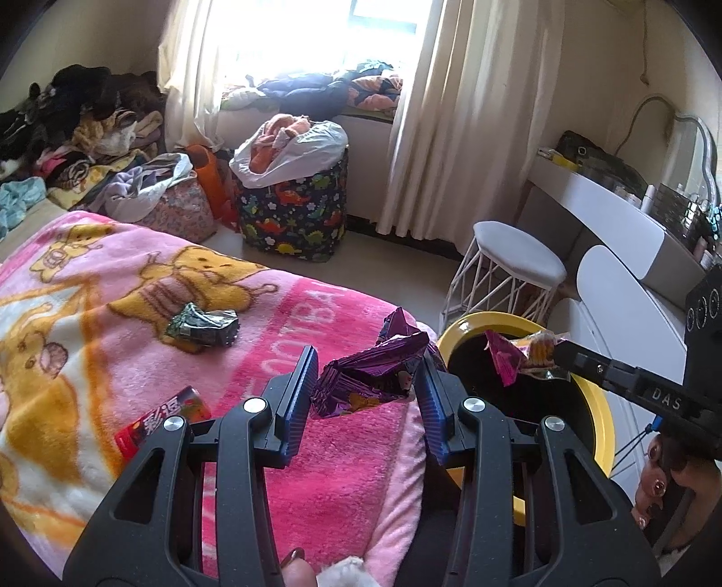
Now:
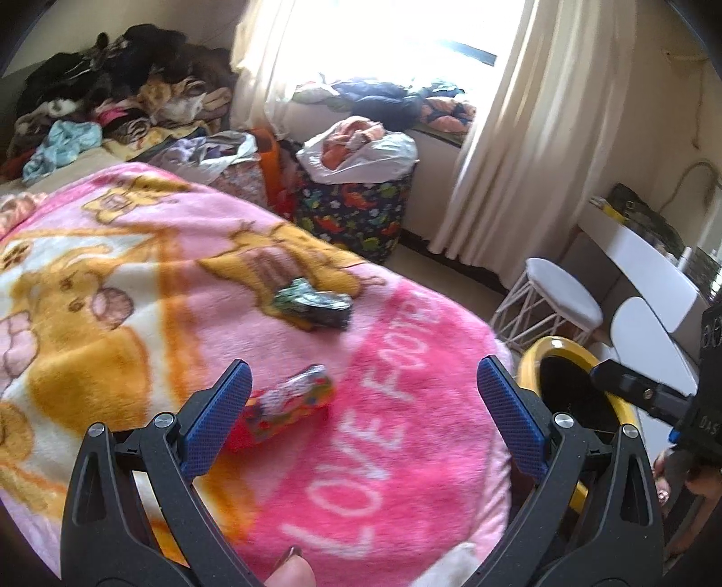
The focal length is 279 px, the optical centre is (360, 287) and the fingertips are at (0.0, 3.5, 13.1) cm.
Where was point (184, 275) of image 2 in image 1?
[99, 320]
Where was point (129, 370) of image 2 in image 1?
[65, 409]
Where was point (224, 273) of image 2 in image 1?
[127, 312]
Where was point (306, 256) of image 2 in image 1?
[199, 278]
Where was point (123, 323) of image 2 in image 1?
[60, 372]
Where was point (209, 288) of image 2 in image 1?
[116, 329]
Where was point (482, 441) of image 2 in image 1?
[378, 447]
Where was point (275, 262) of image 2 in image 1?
[168, 292]
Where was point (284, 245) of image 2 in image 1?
[180, 272]
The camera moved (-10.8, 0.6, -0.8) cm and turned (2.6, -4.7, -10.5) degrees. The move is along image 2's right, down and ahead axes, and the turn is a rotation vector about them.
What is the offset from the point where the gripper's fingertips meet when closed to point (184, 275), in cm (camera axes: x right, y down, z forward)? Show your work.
In image 1: (99, 320)
Lens distortion: too large to triangulate
Estimated depth ≈ 24.7 cm
Right of the camera ≈ -18.3 cm
Down from the camera ≈ -1.2 cm
From the fingertips = (right, down, depth) − fingertips = (-18.3, -1.2, 24.7) − (0.0, 3.5, 13.1) = (-18.3, -4.7, 11.6) cm
If I closed now, would that point be between the fingertips? no
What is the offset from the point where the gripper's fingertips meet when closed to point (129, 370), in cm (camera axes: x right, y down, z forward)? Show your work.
In image 1: (65, 409)
Lens distortion: too large to triangulate
Estimated depth ≈ 15.1 cm
Right of the camera ≈ -17.7 cm
Down from the camera ≈ 6.3 cm
From the fingertips = (right, down, depth) − fingertips = (-17.7, 6.3, 15.1) − (0.0, 3.5, 13.1) = (-17.7, 2.8, 2.0) cm
If I closed now, would that point be between the fingertips? no
